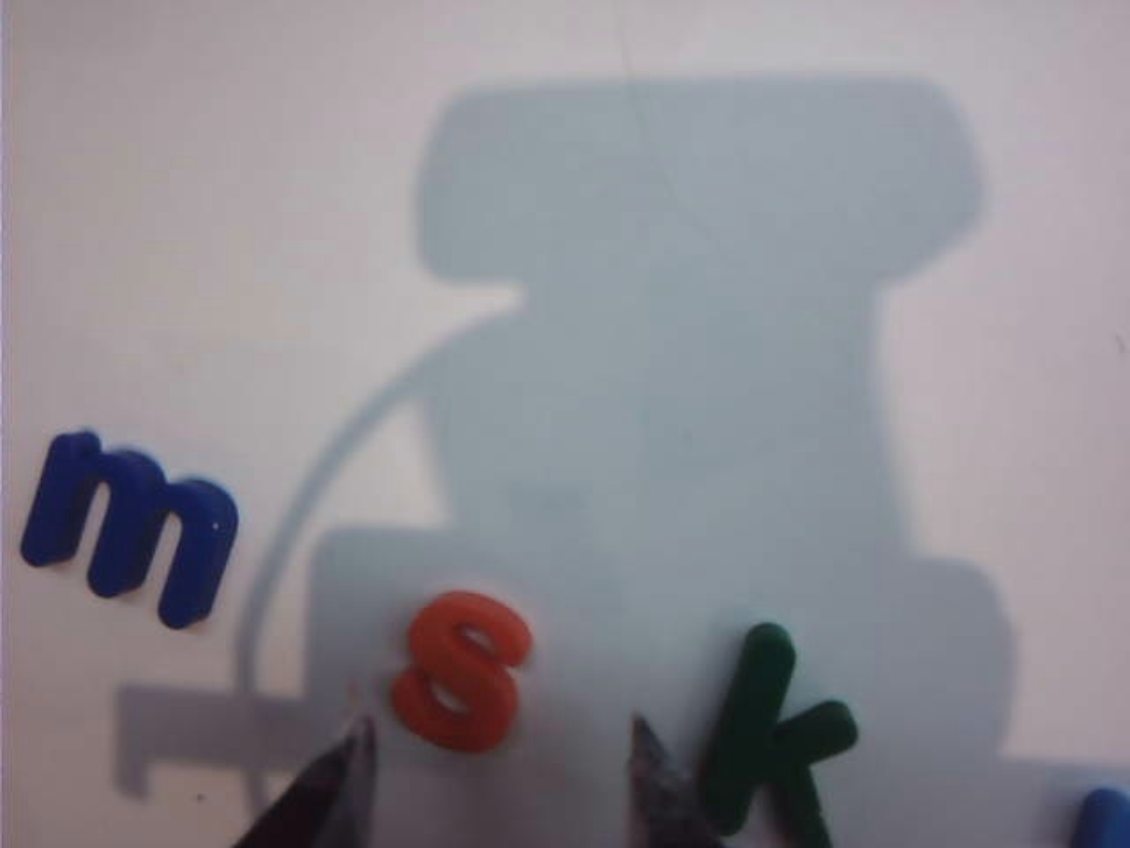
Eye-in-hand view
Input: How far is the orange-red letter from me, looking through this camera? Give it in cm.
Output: roughly 12.4 cm
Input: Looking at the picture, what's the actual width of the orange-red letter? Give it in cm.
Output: roughly 1.6 cm
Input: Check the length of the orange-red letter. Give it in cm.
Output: roughly 2.4 cm
